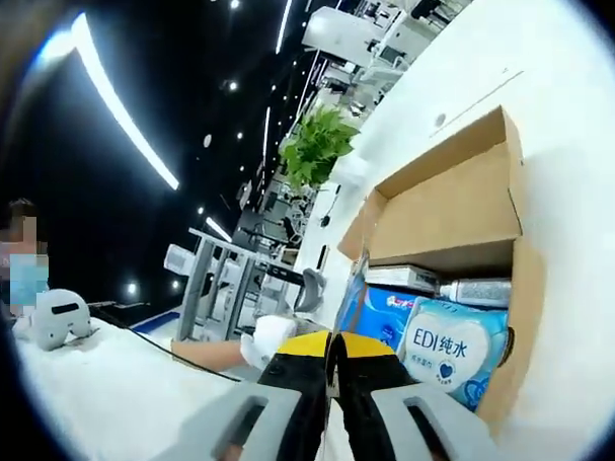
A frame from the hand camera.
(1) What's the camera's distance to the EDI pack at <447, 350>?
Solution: It's roughly 13.9 cm from the lens.
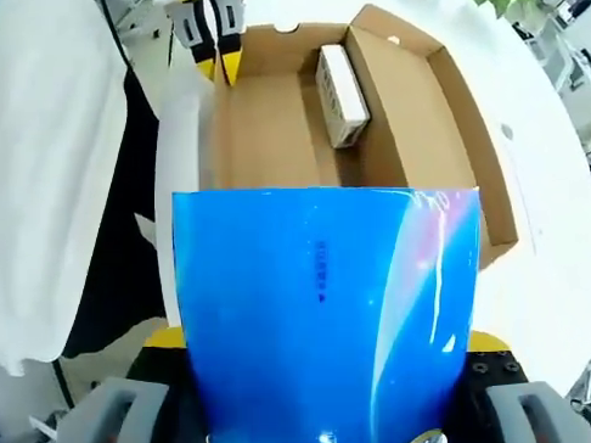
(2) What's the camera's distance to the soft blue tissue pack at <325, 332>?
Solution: It's roughly 6.2 cm from the lens.
